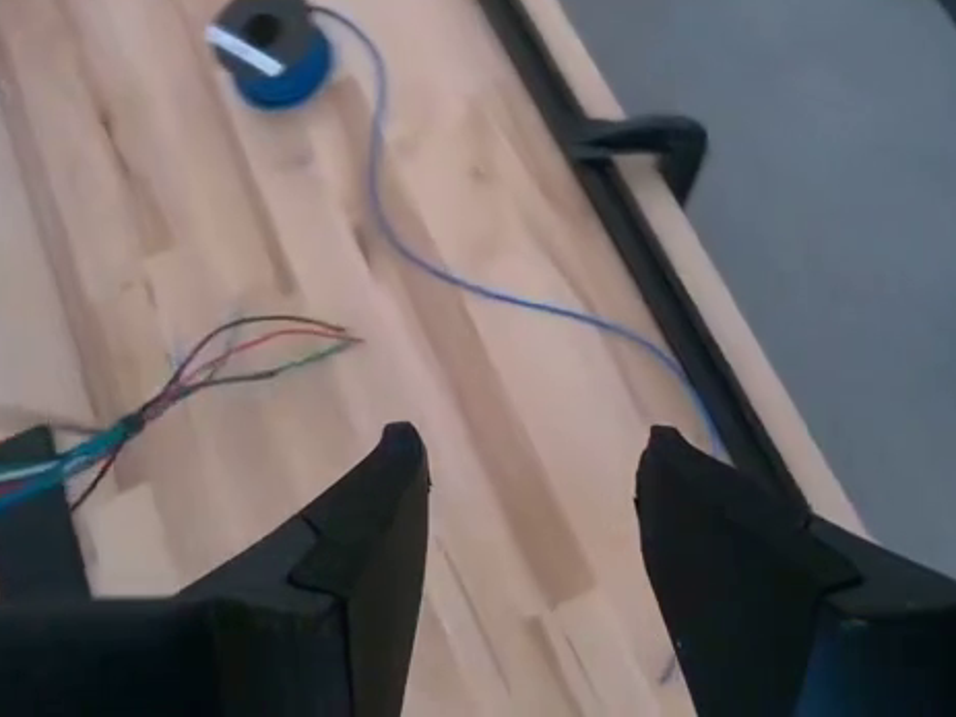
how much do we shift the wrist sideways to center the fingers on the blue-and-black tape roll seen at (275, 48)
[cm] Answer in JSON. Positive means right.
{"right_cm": -13.3}
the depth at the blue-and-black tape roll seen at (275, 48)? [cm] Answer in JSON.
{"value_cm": 41.2}
